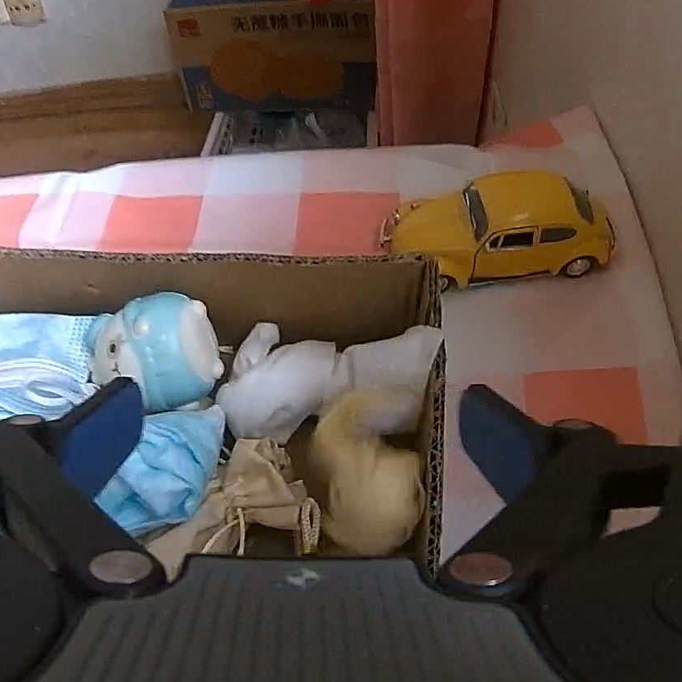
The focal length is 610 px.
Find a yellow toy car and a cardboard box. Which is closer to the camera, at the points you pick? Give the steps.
Yellow toy car: pixel (512, 226), depth ≈ 26.5 cm
Cardboard box: pixel (249, 49), depth ≈ 91.1 cm
Compare the depths: 26.5 < 91.1
Closer: yellow toy car
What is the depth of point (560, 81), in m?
0.455
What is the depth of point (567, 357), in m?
0.259
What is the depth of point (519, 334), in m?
0.271
